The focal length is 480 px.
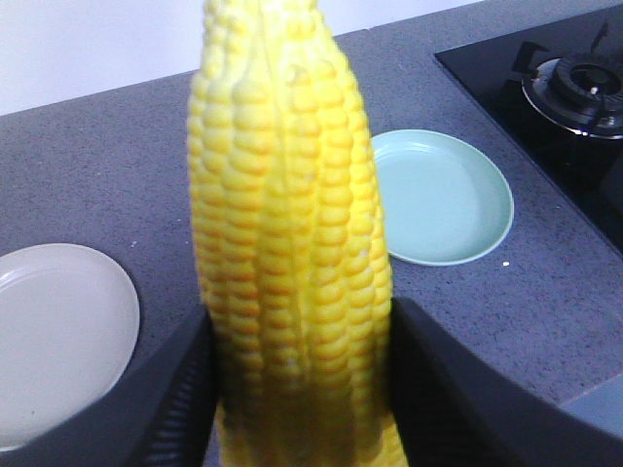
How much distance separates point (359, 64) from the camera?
2.244ft

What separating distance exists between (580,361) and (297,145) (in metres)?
0.456

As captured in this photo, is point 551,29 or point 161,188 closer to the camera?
point 161,188

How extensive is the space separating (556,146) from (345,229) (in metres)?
0.587

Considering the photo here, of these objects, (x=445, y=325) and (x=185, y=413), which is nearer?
(x=185, y=413)

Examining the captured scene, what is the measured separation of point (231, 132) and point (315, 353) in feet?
0.148

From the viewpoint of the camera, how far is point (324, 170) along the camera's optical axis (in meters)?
0.088

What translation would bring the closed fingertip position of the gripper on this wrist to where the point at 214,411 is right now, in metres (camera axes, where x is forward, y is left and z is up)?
(-0.014, 0.020, -0.014)

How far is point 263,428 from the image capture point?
0.103 meters

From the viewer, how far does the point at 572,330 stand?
0.453 m

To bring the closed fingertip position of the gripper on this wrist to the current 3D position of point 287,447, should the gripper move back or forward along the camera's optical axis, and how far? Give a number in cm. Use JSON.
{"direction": "back", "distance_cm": 2.0}

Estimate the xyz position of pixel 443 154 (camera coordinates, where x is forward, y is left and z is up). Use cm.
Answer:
(56.7, -16.6, 6.9)

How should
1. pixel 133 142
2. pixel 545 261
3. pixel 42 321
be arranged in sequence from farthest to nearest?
pixel 133 142 → pixel 545 261 → pixel 42 321

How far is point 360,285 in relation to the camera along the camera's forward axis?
9.6 cm

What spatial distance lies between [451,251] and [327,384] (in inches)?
17.17

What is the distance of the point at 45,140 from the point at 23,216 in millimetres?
113

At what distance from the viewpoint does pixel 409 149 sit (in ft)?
1.874

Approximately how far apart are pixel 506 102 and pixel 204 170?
0.630 metres

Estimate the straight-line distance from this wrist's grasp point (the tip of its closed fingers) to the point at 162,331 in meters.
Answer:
0.358

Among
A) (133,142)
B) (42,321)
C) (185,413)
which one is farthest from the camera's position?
(133,142)

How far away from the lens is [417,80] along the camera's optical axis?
0.665 meters

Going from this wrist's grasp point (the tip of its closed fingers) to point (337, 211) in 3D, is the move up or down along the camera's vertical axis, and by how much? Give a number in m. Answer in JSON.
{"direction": "up", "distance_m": 0.030}

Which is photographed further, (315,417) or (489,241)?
(489,241)

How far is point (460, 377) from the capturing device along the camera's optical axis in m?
0.078

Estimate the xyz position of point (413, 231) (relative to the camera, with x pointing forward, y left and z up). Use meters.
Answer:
(0.506, -0.117, -0.019)

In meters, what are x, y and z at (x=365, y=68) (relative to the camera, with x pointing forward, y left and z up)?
(0.678, -0.089, 0.204)

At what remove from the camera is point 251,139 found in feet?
0.279
